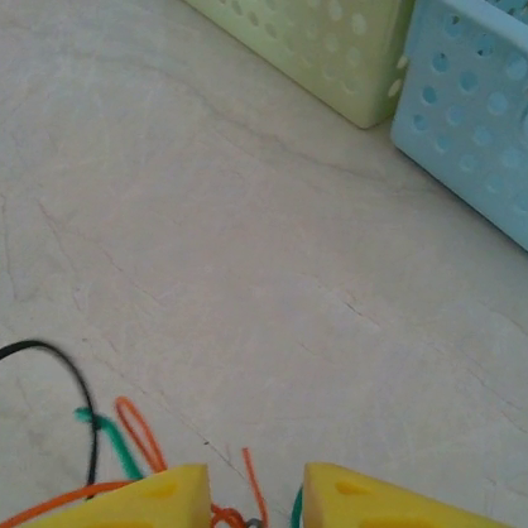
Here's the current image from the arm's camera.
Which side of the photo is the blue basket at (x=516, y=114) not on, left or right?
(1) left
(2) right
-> (1) left
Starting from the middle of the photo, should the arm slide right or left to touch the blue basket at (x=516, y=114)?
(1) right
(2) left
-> (1) right
